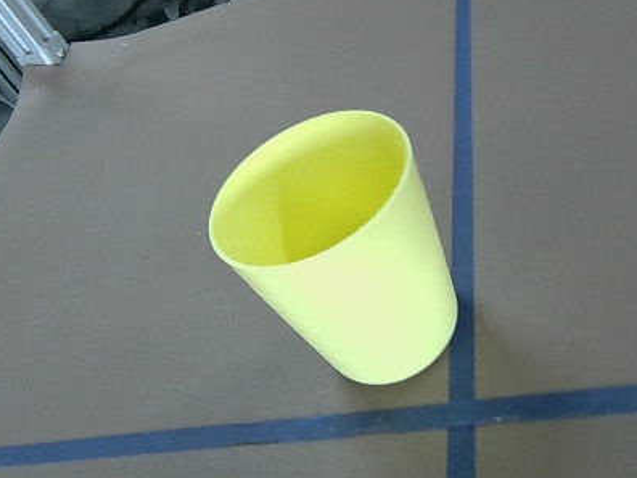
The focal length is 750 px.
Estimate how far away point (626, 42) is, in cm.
38.8
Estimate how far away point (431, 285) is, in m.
0.27
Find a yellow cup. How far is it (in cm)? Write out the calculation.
Location: (322, 222)
Opposite edges: (264, 145), (451, 332)
Apparent size = √((451 − 264)² + (332 − 145)²) = 264 px
Actual size ≈ 10.1 cm
Depth = focal length × actual size ÷ apparent size = 750 × 10.1 ÷ 264 = 28.7 cm
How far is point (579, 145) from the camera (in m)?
0.35
